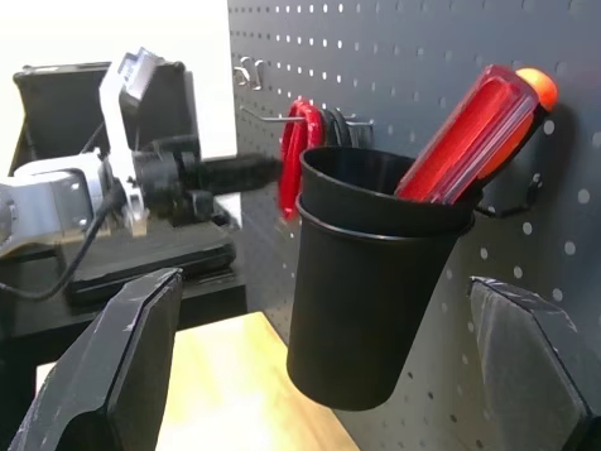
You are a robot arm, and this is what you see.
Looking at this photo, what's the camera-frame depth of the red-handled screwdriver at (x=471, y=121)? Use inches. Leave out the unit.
7.0

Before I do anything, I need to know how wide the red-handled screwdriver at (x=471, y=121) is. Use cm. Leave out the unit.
2.8

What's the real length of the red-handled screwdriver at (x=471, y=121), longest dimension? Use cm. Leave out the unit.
6.8

